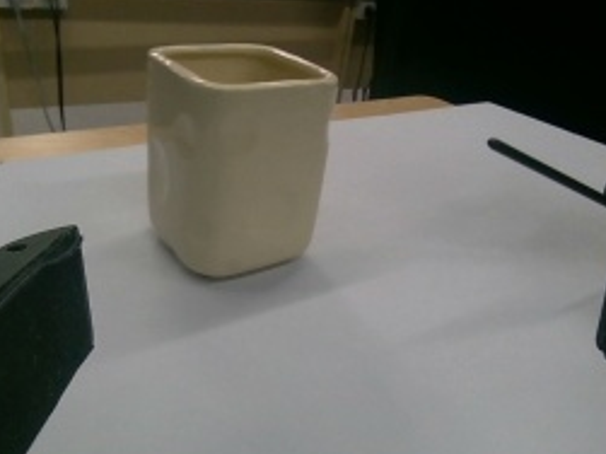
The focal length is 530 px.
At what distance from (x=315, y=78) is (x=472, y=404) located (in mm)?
178

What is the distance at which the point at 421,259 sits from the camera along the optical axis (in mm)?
337

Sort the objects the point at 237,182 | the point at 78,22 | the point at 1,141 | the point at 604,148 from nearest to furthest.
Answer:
the point at 237,182, the point at 1,141, the point at 604,148, the point at 78,22

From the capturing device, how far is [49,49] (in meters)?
1.453

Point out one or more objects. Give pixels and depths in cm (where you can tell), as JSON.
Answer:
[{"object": "thin black rod", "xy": [544, 170]}, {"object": "cream square cup", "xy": [240, 160], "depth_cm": 24.7}]

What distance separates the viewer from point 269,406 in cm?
21.7

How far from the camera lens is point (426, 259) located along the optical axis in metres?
0.338

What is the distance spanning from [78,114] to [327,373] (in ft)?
5.133

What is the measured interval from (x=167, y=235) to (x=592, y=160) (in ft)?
1.527

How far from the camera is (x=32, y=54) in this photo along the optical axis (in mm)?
1436

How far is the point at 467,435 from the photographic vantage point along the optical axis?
21.8 cm

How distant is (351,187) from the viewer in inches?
16.65

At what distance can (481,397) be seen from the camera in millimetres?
238

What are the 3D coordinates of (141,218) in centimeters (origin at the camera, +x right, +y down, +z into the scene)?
(-10.5, -0.5, 33.7)

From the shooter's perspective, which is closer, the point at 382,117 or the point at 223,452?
the point at 223,452

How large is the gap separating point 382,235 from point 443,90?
117.2cm

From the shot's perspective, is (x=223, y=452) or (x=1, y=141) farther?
(x=1, y=141)

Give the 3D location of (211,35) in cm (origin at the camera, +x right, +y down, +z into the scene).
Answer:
(-29.8, -62.1, 170.3)
